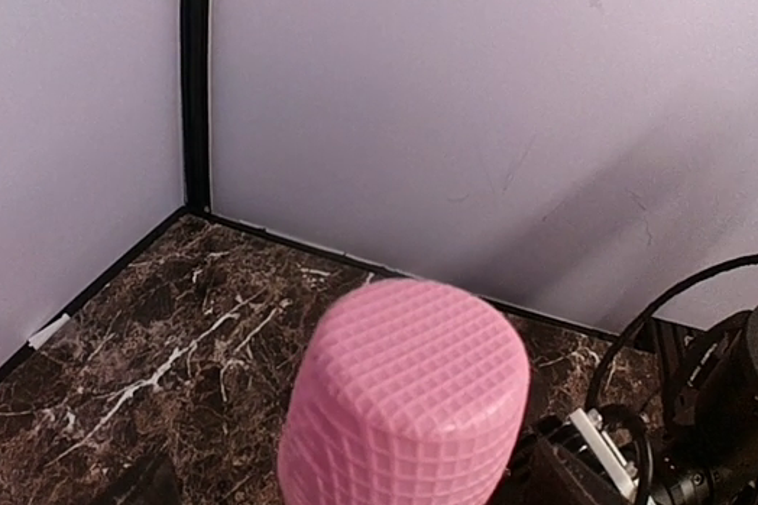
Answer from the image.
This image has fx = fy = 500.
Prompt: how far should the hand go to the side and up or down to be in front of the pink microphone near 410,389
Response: 0.7 cm to the right and 3.7 cm up.

